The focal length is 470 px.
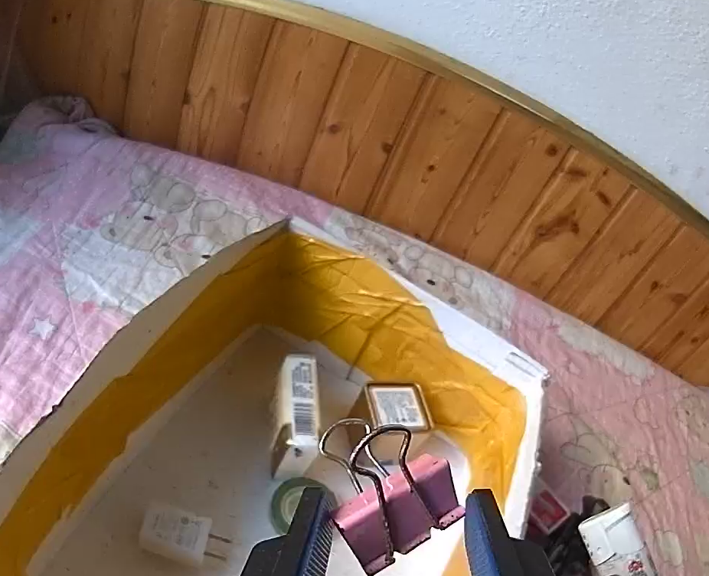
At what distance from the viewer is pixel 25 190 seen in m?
0.449

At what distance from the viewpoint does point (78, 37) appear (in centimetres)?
50.2

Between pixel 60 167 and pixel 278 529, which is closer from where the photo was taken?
pixel 278 529

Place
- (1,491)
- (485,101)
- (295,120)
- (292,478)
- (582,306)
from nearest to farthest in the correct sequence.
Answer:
(1,491) → (292,478) → (485,101) → (295,120) → (582,306)

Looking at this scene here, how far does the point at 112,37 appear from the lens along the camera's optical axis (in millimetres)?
503

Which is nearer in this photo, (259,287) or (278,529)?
(278,529)

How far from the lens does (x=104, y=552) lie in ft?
0.759

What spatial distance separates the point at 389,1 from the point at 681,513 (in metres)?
0.667

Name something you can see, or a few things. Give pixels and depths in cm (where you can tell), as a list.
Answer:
- white charger [176, 533]: 24.1 cm
- pink binder clip [398, 512]: 11.6 cm
- white barcoded packet [298, 413]: 29.8 cm
- green tape roll [291, 501]
- small tan box [398, 409]: 33.2 cm

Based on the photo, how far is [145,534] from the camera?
0.767ft

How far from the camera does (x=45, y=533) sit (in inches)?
7.98

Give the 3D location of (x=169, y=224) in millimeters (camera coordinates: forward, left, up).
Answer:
(481, 198, 74)

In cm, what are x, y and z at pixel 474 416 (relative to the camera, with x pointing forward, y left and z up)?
(35.6, -9.5, -10.0)

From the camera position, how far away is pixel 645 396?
0.548 metres

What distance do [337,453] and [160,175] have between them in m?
0.385

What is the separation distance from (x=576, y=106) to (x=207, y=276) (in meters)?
0.433

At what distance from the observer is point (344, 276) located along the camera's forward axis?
0.349 meters

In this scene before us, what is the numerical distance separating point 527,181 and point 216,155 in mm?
391
